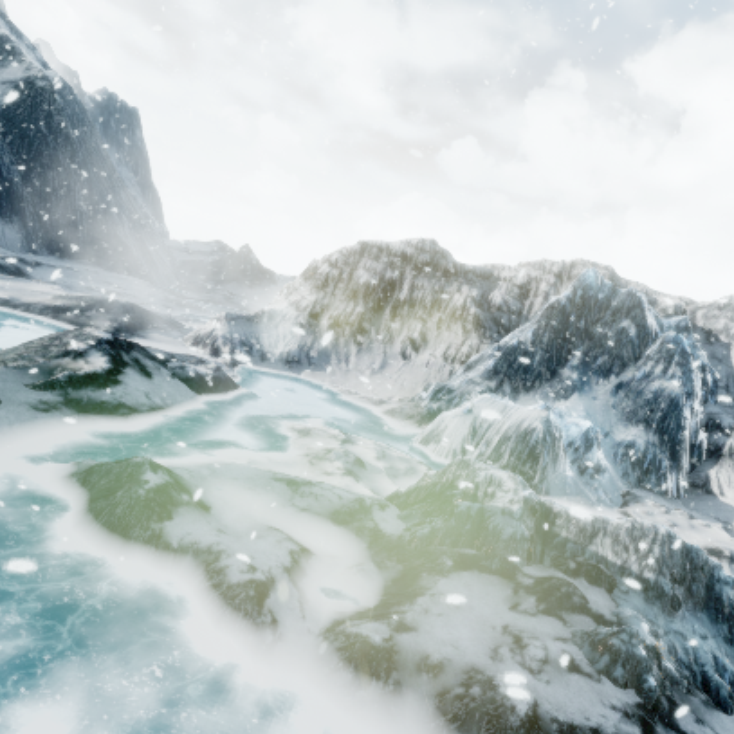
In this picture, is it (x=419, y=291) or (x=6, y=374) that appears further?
(x=419, y=291)

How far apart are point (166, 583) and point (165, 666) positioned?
2.97 feet

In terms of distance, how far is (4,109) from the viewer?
31.7 m

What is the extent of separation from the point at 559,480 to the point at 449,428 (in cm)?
238

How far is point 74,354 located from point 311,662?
748 cm

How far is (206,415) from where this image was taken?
10.8 metres

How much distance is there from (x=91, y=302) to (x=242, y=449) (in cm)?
1043

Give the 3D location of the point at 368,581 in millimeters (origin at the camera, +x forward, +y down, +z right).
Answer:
(5964, 2205, 13)

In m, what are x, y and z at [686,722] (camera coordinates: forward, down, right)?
(4.64, 2.81, 2.52)

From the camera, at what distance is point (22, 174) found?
101ft

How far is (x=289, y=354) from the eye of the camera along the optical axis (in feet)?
56.6

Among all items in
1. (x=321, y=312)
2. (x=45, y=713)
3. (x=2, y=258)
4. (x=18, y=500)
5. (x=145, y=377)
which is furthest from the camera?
(x=2, y=258)

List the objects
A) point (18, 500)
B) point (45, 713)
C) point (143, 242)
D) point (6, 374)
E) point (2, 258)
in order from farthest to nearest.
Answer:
point (143, 242)
point (2, 258)
point (6, 374)
point (18, 500)
point (45, 713)

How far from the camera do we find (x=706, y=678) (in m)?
5.27

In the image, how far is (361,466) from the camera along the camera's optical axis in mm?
9292

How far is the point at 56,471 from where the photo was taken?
666 centimetres

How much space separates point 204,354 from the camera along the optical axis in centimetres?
1623

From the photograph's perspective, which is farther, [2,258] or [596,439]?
[2,258]

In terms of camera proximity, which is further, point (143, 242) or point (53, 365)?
point (143, 242)

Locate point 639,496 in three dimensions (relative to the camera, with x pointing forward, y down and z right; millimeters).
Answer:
(11636, 2586, 5427)

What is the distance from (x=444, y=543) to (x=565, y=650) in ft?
5.63

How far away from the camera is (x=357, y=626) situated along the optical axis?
4.84 m

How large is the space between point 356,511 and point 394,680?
115 inches
